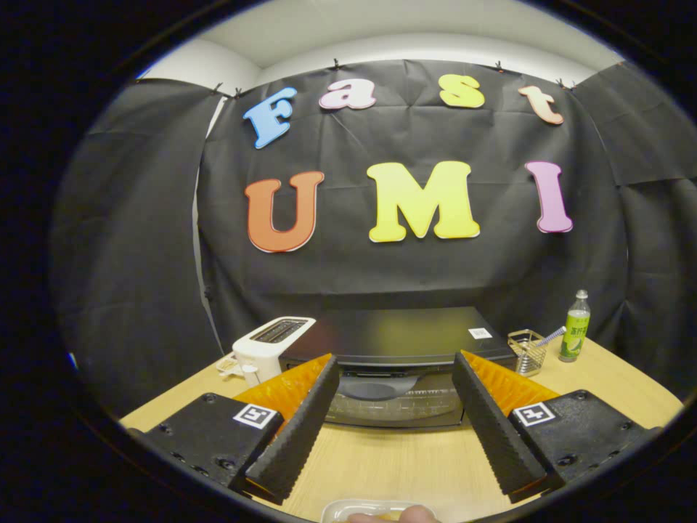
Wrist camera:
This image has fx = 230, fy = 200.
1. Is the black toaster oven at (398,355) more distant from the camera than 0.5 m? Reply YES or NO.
NO
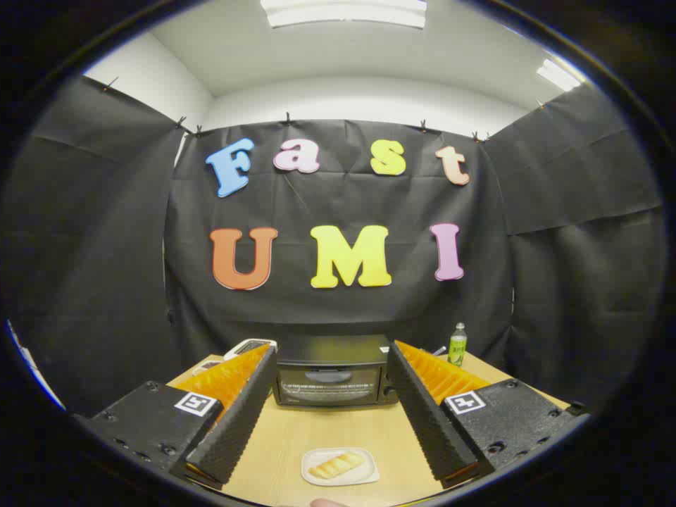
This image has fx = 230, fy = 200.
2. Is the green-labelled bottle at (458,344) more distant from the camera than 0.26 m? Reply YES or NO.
YES
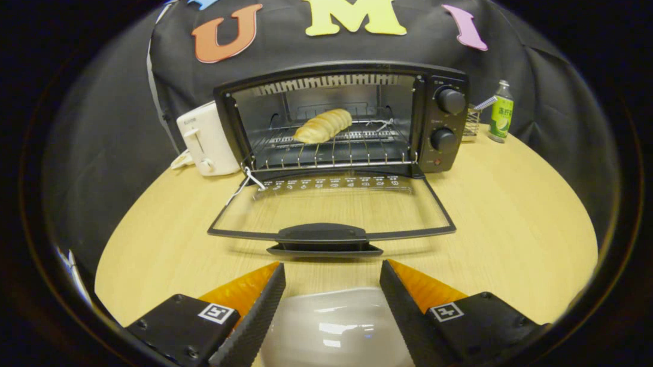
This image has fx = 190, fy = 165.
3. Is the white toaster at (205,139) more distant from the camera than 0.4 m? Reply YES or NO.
NO
